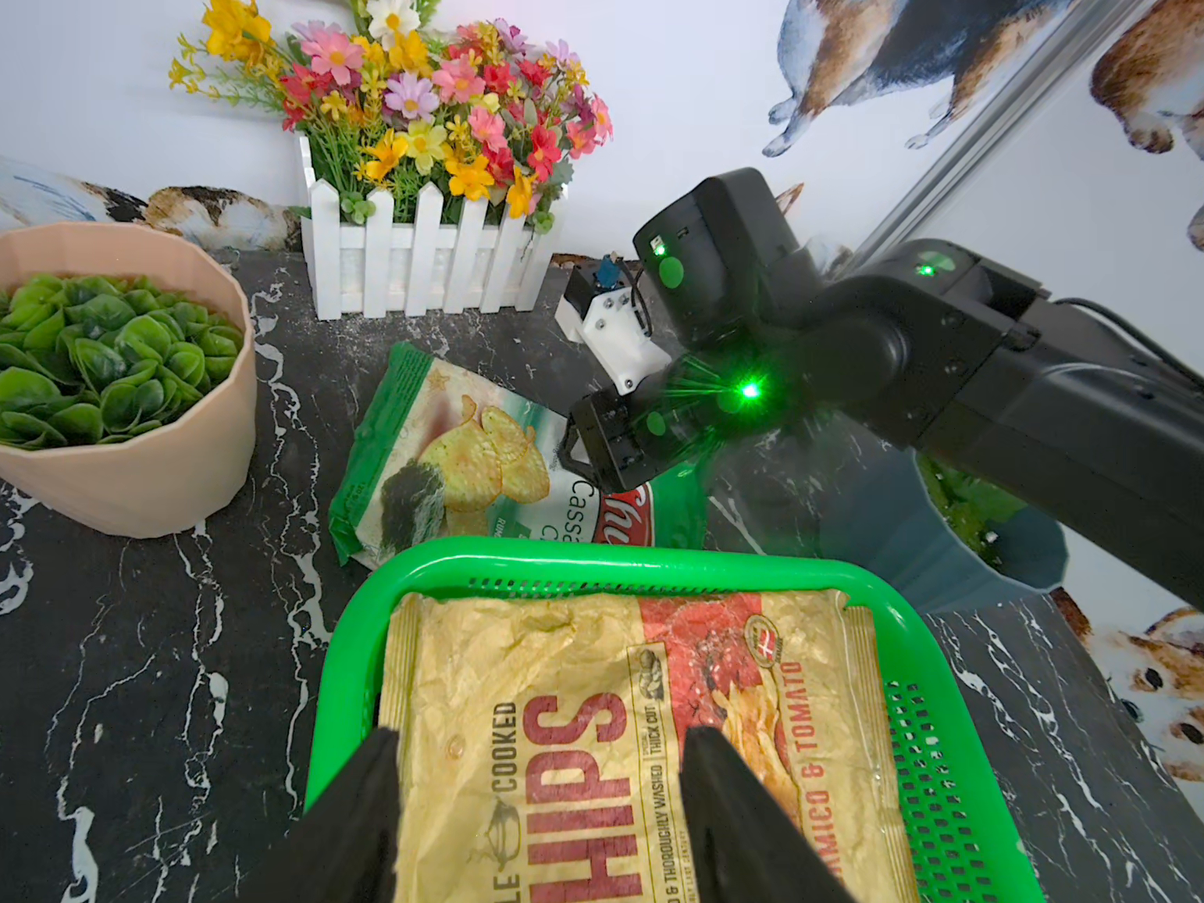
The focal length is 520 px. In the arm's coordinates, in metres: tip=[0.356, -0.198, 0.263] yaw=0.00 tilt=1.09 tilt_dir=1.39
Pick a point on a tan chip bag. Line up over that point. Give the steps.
Tan chip bag: pixel (542, 704)
Where the gripper would land: (422, 802)
Error right in the picture: about 0.055 m
Error up in the picture: about 0.040 m
Picture right, in the arm's axes = (cos(yaw), sin(yaw)) = (cos(0.00), sin(0.00)) = (1.000, 0.000)
Picture up, in the arm's axes = (-sin(yaw), cos(yaw)) = (0.000, 1.000)
Move = error right * picture right + error up * picture up = 0.055 * (1.000, 0.000) + 0.040 * (0.000, 1.000) = (0.055, 0.040) m
Goal = tip + move = (0.356, -0.198) + (0.055, 0.040) = (0.411, -0.158) m
Distance to move = sqrt(0.055^2 + 0.040^2) = 0.068 m
Already lined up (within 0.02 m)? 0.068 >= 0.02, so no
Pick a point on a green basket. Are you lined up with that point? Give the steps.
Green basket: pixel (979, 886)
Where the gripper would land: (422, 802)
Error right in the picture: about 0.307 m
Error up in the picture: about -0.037 m
Picture right, in the arm's axes = (cos(yaw), sin(yaw)) = (cos(0.00), sin(0.00)) = (1.000, 0.000)
Picture up, in the arm's axes = (-sin(yaw), cos(yaw)) = (0.000, 1.000)
Move = error right * picture right + error up * picture up = 0.307 * (1.000, 0.000) + (-0.037) * (0.000, 1.000) = (0.307, -0.037) m
Goal = tip + move = (0.356, -0.198) + (0.307, -0.037) = (0.663, -0.235) m
Distance to move = sqrt(0.307^2 + (-0.037)^2) = 0.309 m
Lined up (within 0.02 m)? 0.309 >= 0.02, so no
